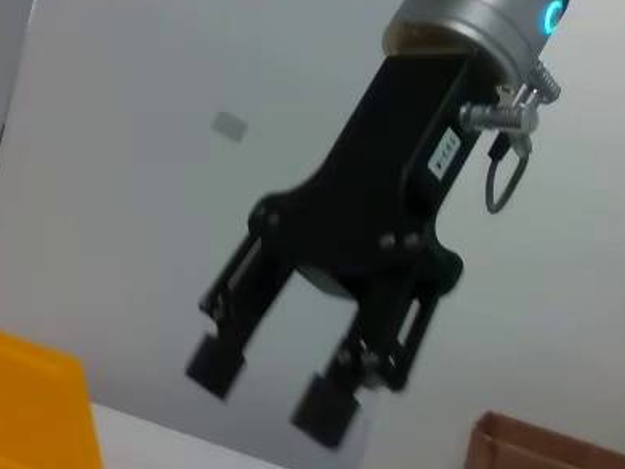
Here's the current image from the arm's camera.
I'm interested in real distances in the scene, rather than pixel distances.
Next, the distance between point <577, 232> and point <481, 252>.
About 26.3 cm.

What's the distance to point <60, 437> from the camera position?
About 50.1 cm.

What's the camera's distance to point <77, 245>?
About 88.6 cm.

